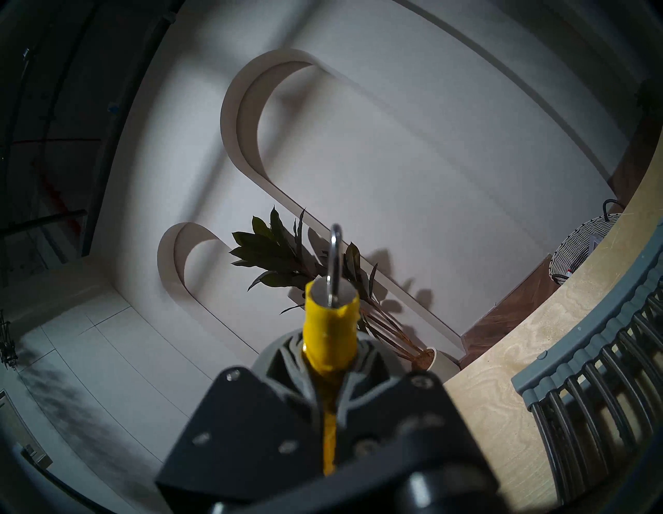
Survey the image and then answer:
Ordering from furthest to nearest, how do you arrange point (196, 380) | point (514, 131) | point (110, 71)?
point (110, 71), point (196, 380), point (514, 131)

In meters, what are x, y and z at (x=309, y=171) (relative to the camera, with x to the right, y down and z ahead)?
(-0.122, -0.560, 1.628)

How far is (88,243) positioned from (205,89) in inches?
77.60

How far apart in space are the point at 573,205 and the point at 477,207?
0.515m

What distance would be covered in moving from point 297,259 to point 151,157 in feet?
4.607

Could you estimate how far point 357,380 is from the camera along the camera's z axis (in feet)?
0.257

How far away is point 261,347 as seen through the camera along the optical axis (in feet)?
7.005

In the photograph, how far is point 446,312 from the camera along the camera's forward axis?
1.642 metres

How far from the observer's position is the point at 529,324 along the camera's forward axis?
0.318m

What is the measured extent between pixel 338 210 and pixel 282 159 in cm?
51.3

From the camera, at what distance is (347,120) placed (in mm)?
1474

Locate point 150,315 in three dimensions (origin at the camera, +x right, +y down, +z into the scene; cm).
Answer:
(-162.8, 53.3, 213.9)

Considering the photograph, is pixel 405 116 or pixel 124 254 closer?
pixel 405 116

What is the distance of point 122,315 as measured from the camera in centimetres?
202.1

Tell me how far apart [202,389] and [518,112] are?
2908 millimetres

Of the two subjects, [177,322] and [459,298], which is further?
[177,322]

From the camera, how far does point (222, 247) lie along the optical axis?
6.420 feet

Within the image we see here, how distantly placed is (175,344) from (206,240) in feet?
3.314

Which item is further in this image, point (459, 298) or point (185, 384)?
point (185, 384)

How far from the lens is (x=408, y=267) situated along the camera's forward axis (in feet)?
5.343

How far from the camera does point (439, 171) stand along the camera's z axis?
1.416 m

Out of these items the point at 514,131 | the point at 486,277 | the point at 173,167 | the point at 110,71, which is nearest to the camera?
the point at 514,131

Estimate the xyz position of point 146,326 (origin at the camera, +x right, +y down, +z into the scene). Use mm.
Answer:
(-1655, 627, 2114)
